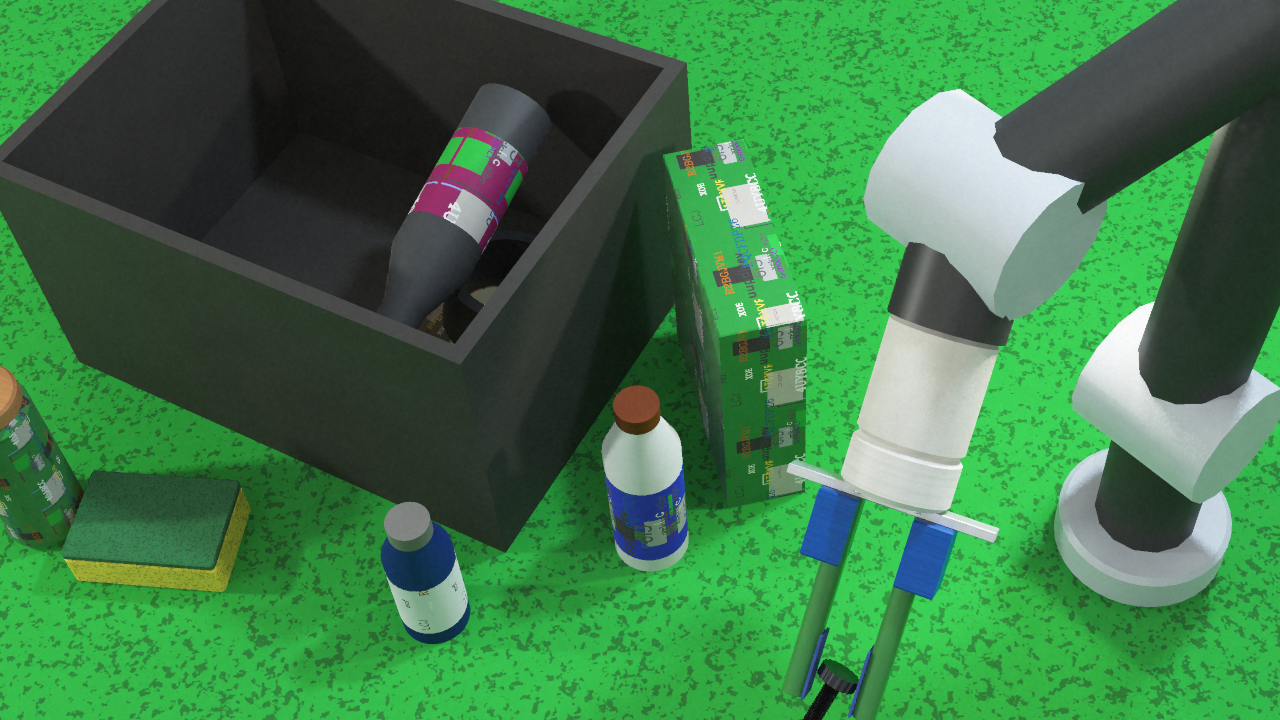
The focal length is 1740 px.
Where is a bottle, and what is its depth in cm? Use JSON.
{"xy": [424, 575], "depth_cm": 113.5}
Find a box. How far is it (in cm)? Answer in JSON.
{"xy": [737, 321], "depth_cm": 110.5}
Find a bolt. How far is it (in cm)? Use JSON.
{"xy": [833, 685], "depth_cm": 97.8}
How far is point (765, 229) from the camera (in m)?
1.151
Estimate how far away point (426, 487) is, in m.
1.228
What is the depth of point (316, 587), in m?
1.236
